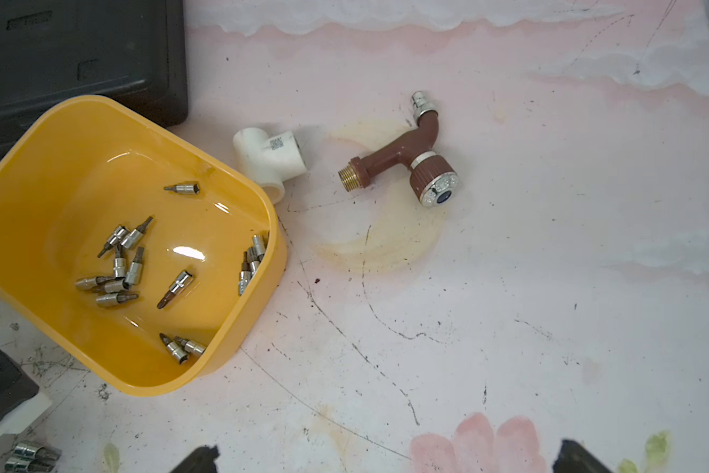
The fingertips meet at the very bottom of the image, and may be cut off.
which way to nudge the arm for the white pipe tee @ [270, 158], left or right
left
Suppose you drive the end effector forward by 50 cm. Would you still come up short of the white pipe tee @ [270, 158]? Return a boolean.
false
